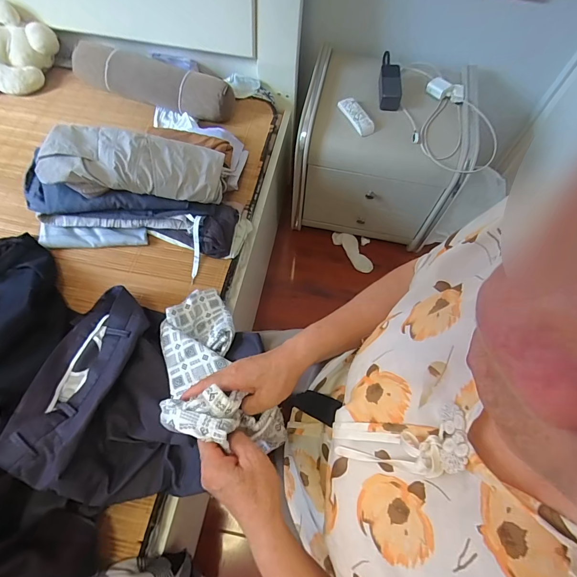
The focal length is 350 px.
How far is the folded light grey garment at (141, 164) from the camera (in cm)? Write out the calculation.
Opposite edges: (36, 159), (223, 170)
Physical size ≈ 41.4 cm
Apparent size = sqrt((223 - 36)^2 + (170 - 159)^2) = 187 px
Distance = focal length * physical size / apparent size = 350 * 41.4 / 187 = 77.5 cm
